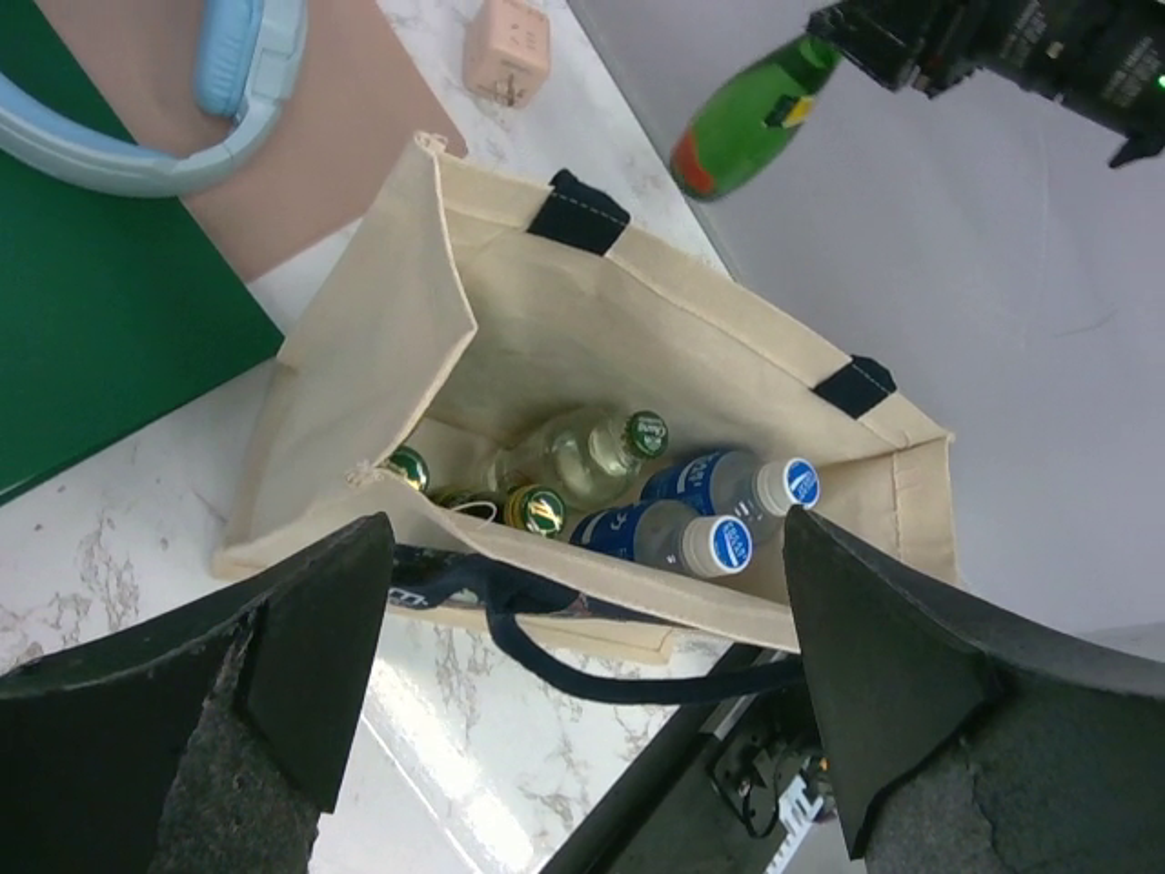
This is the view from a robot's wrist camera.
I need to know which is nearer the camera, the green bottle at (750, 119) or the dark strap handle at (767, 678). dark strap handle
Measure the width of the green bottle at (750, 119) from the image. (in centimetres) Number only. 6.3
Depth of the green folder from the viewer, in centimetres? Number only. 39.5
Along whichever side is longest, how long is the green bottle at (750, 119), in centimetres? Number only. 14.8
Say the depth of the bag at (492, 301). (in centimetres) Number only. 36.0
